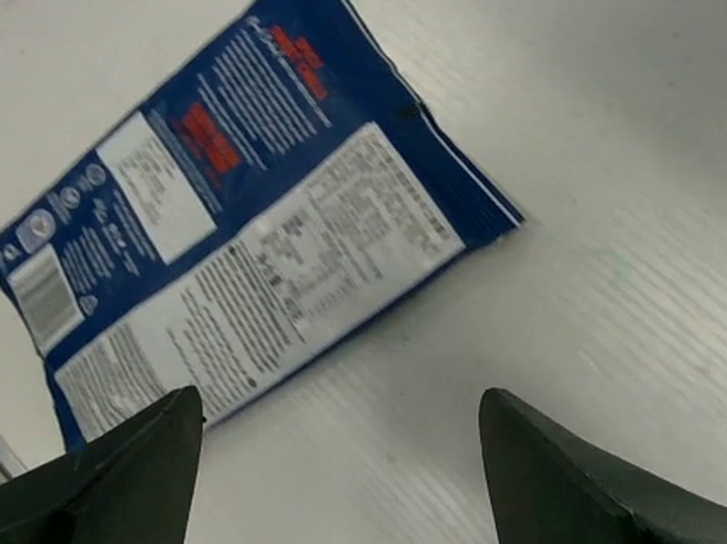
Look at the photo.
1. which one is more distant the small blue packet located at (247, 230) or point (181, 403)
Looks like the small blue packet located at (247, 230).
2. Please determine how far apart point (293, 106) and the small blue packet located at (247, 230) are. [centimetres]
That's roughly 5.0 cm.
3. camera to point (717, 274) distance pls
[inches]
It's about 8.5 in away.
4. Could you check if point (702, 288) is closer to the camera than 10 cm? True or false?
False.
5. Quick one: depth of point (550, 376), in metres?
Somewhere near 0.227 m.
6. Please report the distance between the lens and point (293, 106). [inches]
About 10.1 in from the camera.
